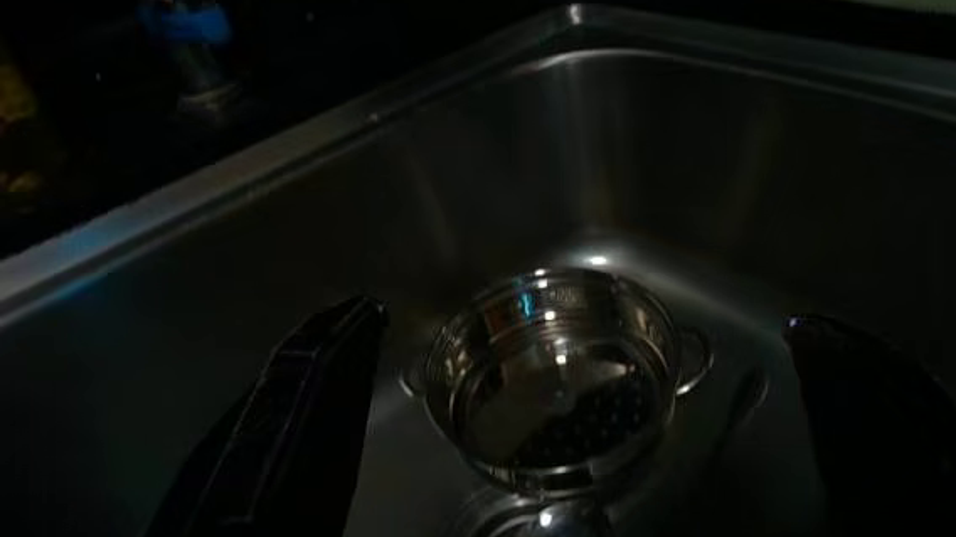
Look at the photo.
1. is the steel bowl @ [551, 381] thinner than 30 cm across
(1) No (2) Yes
2
